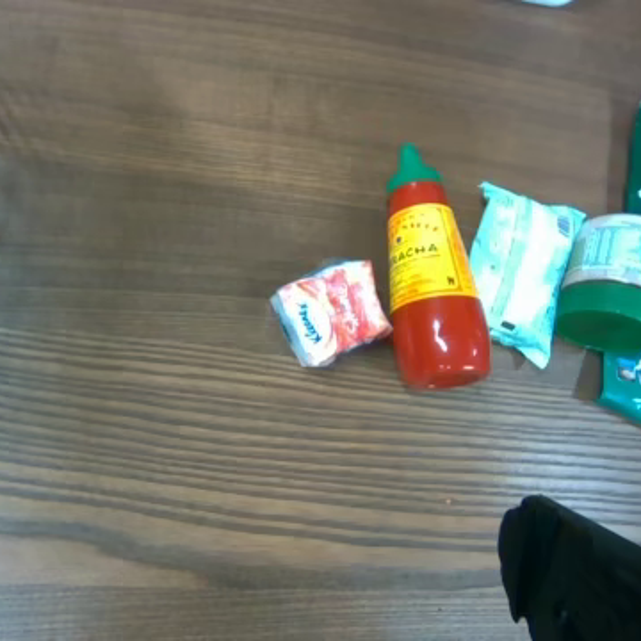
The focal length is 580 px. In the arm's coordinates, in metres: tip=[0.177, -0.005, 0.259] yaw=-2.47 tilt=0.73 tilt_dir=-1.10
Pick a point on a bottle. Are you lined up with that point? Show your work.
Bottle: at (437, 308)
Going straight down, the gripper lands at: (154, 485)
Error right in the image ≈ 0.172 m
Error up in the image ≈ 0.111 m
Image right, in the arm's axes = (cos(yaw), sin(yaw)) = (cos(-2.47), sin(-2.47)) = (-0.783, -0.622)
Image up, in the arm's axes = (-sin(yaw), cos(yaw)) = (0.622, -0.783)
Move = error right × image right + error up × image up = 0.172 × (-0.783, -0.622) + 0.111 × (0.622, -0.783) = (-0.066, -0.194) m
Goal = tip + move = (0.177, -0.005) + (-0.066, -0.194) = (0.111, -0.199) m
Distance to move = √((-0.066)² + (-0.194)²) = 0.205 m
Lined up (within 0.02 m)? 0.205 ≥ 0.02, so no
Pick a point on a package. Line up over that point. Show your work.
Package: at (527, 230)
Going straight down, the gripper lands at: (154, 485)
Error right in the image ≈ 0.265 m
Error up in the image ≈ 0.185 m
Image right, in the arm's axes = (cos(yaw), sin(yaw)) = (cos(-2.47), sin(-2.47)) = (-0.783, -0.622)
Image up, in the arm's axes = (-sin(yaw), cos(yaw)) = (0.622, -0.783)
Move = error right × image right + error up × image up = 0.265 × (-0.783, -0.622) + 0.185 × (0.622, -0.783) = (-0.092, -0.310) m
Goal = tip + move = (0.177, -0.005) + (-0.092, -0.310) = (0.085, -0.315) m
Distance to move = √((-0.092)² + (-0.310)²) = 0.323 m
Lined up before moving (within 0.02 m)? 0.323 ≥ 0.02, so no
